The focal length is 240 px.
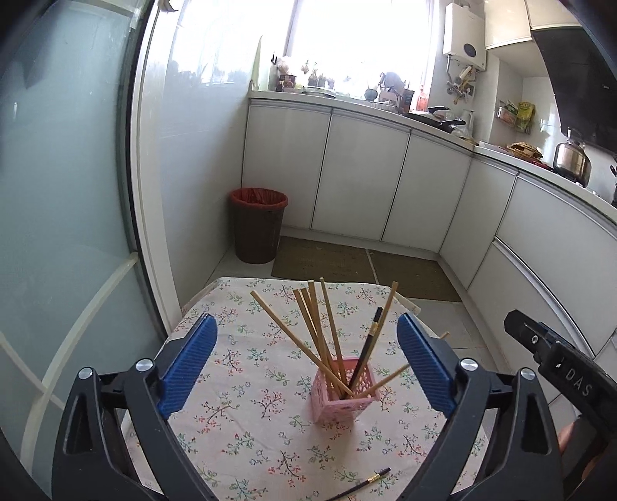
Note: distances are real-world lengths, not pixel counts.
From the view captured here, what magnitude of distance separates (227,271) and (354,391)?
0.849 meters

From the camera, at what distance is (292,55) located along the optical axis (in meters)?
1.287

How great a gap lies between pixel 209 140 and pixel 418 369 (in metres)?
0.846

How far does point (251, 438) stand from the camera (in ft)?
0.874

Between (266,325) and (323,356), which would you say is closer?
(323,356)

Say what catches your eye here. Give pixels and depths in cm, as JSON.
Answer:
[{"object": "pink perforated holder", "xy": [344, 389], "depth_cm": 29.5}, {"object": "table", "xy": [239, 385], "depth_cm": 34.5}, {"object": "brown bin", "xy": [257, 227], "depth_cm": 99.9}]

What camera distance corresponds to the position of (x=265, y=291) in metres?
0.553

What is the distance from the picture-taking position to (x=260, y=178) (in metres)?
1.164

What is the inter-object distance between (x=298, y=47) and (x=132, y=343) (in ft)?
6.304

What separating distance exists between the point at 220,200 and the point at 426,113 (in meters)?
1.272

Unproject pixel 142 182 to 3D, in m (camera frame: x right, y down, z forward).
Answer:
(-0.244, -0.103, 0.276)

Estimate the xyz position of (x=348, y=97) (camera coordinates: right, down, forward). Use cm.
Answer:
(28.0, -108.2, 139.4)

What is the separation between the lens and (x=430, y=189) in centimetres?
113.4

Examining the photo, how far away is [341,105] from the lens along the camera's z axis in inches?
37.50

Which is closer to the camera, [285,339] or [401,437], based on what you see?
[401,437]

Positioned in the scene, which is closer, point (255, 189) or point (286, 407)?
point (286, 407)

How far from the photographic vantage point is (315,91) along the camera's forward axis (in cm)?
130.1

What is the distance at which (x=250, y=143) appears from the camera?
3.511 feet
